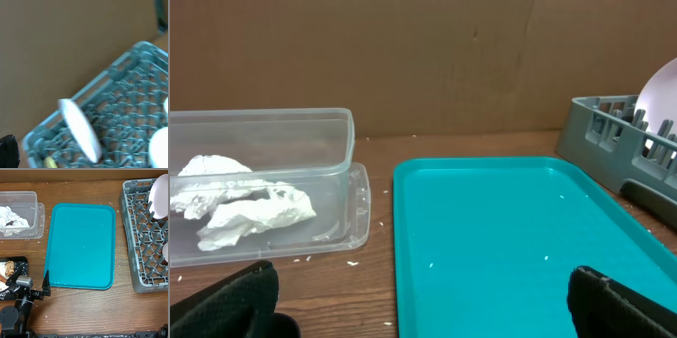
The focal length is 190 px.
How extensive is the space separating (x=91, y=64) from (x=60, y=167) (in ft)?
1.094

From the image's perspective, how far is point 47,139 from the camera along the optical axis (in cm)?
63.0

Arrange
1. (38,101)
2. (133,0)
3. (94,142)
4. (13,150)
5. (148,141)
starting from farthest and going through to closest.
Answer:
(38,101)
(133,0)
(148,141)
(94,142)
(13,150)

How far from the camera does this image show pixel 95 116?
2.066 ft

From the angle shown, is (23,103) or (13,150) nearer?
(13,150)

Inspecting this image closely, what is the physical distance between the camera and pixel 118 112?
2.004 ft

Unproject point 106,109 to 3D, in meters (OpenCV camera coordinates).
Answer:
(0.076, 0.081, 0.631)

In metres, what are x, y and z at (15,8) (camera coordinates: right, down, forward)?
(-0.153, -0.172, 0.457)

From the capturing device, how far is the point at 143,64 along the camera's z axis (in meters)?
0.656

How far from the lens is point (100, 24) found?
1.937ft

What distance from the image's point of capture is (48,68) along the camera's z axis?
601mm

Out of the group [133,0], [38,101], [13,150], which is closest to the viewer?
[13,150]

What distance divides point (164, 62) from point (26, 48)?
41.0cm

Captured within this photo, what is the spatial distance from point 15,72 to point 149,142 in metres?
0.413

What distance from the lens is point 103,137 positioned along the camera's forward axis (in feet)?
1.914

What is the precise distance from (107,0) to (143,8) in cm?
15.6

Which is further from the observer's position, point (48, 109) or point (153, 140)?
point (48, 109)

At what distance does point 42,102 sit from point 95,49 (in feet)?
0.821

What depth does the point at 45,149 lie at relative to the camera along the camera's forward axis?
0.624 metres

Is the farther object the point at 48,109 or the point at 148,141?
the point at 48,109

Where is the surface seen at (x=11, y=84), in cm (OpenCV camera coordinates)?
(-19.9, 0.1, 57.4)

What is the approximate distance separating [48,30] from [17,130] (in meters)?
0.371

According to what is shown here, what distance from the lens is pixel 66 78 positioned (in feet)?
2.160
